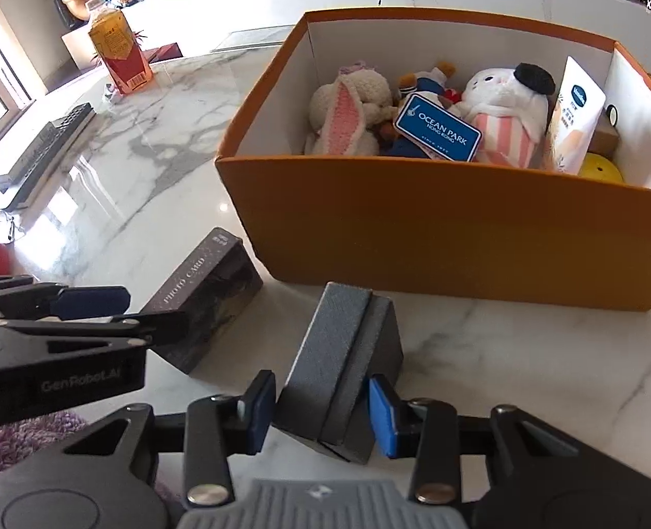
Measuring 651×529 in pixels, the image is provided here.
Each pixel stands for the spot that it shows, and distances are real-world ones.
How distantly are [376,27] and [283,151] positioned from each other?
0.494ft

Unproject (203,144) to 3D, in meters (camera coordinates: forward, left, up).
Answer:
(0.398, 0.133, 0.133)

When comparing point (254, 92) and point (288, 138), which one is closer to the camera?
point (254, 92)

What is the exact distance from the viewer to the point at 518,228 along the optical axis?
0.181 meters

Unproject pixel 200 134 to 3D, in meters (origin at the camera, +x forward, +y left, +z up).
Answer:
(0.412, 0.142, 0.150)

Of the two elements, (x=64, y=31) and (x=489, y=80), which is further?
(x=64, y=31)

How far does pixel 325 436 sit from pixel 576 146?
25.9cm

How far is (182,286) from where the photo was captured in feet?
0.725

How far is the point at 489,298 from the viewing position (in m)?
0.244

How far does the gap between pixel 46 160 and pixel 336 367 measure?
545 mm

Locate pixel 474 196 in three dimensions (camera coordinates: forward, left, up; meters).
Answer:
(0.172, -0.070, 0.033)

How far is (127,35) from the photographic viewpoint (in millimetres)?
469

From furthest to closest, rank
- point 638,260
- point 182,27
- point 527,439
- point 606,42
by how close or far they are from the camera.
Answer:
point 182,27
point 606,42
point 638,260
point 527,439

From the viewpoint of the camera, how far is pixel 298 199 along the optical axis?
20.0cm

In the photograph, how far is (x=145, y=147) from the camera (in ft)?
1.389

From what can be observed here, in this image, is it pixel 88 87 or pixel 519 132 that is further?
pixel 88 87

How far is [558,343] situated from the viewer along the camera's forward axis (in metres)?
0.221

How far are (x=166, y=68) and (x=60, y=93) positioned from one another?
199.2cm

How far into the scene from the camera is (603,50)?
0.247 meters

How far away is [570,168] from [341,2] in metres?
1.588

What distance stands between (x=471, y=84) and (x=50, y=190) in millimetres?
520

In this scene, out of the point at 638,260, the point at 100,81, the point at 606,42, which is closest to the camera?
the point at 638,260

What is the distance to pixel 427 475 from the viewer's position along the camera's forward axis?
59mm
